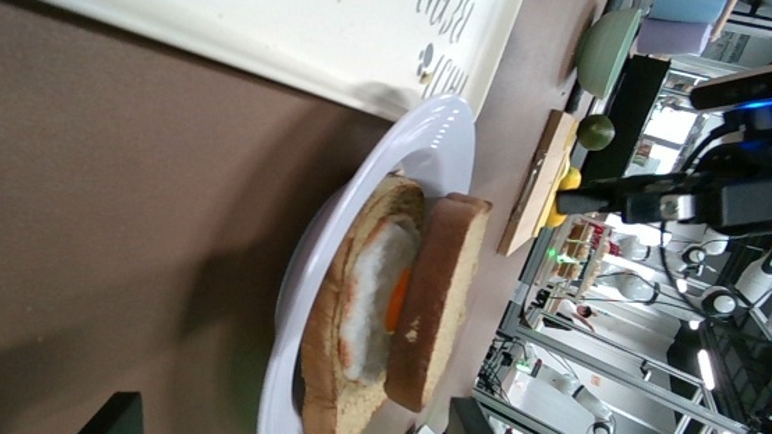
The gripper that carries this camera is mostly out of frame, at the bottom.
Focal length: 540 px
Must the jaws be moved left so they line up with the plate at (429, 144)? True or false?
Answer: false
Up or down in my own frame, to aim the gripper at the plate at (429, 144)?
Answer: up
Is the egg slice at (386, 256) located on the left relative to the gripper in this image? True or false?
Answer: false
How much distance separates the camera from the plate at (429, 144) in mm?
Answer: 283 mm
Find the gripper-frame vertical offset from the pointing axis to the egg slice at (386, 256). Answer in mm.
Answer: 37 mm up
